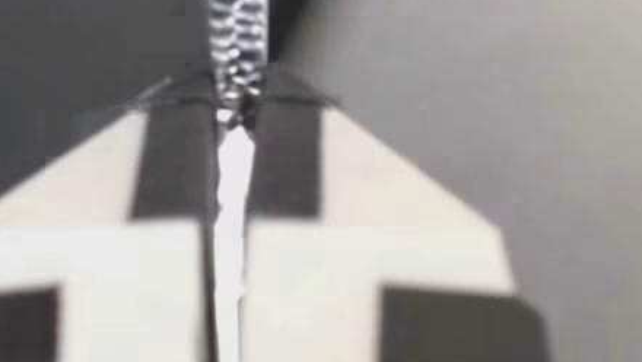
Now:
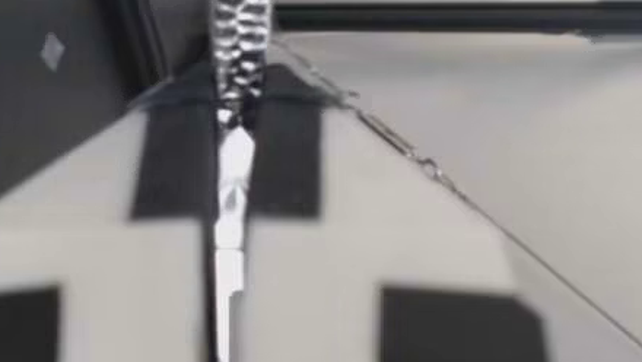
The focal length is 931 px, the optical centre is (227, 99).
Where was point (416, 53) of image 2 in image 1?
out of view
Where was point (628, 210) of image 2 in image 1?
out of view
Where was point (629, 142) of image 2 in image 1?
out of view
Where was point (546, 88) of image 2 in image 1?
out of view
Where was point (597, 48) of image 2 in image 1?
out of view
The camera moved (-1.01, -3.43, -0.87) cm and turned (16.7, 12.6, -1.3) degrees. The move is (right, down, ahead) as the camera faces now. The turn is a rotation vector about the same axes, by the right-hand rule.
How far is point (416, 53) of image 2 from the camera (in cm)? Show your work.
Same point in image 1: out of view, so can't triangulate
Estimated depth ≈ 79.8 cm
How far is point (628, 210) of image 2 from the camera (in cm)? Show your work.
Same point in image 1: out of view, so can't triangulate
Estimated depth ≈ 75.4 cm
